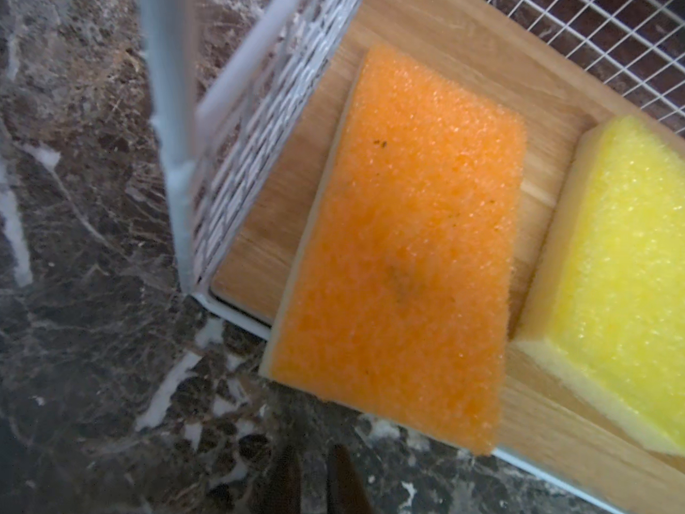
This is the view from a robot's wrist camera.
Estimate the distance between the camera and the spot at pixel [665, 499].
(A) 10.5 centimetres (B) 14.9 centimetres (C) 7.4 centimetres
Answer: (B)
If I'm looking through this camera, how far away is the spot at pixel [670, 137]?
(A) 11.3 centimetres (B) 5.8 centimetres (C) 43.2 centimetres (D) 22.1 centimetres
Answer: (D)
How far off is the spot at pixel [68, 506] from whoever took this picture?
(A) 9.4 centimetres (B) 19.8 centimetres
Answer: (A)
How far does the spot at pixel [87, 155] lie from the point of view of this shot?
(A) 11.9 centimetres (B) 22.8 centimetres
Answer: (A)
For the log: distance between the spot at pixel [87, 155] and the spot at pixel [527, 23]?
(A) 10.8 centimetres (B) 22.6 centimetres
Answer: (B)
